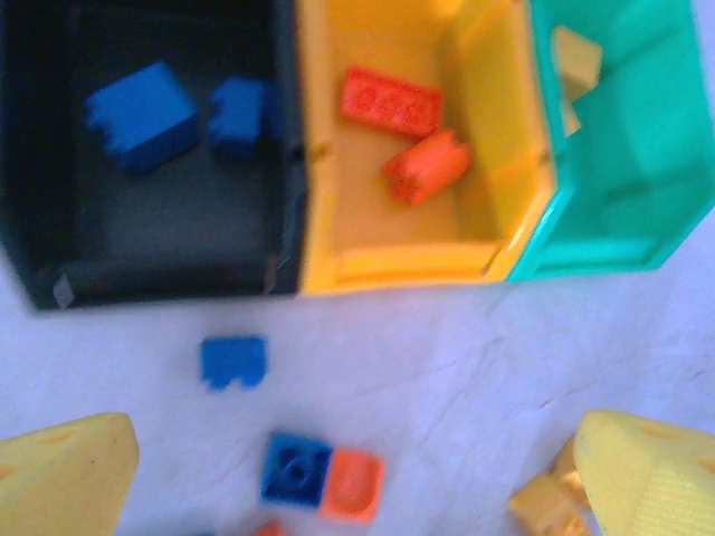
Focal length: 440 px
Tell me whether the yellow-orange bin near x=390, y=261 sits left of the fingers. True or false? false
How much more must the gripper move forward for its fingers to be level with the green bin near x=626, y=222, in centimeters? about 20.6 centimeters
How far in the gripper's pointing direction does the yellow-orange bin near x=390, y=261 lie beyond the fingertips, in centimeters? about 13.8 centimeters
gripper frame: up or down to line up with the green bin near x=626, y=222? down
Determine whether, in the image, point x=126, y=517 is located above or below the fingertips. below
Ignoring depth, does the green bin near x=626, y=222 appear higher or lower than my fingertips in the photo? higher
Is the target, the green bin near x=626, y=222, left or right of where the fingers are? right
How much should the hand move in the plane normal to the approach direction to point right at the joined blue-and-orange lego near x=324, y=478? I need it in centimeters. 1.4 centimeters left / 12.5 centimeters down
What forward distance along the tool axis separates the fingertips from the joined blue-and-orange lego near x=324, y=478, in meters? about 0.088 meters
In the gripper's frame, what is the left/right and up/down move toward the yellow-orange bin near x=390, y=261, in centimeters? 2.0 centimeters right / 2.4 centimeters down
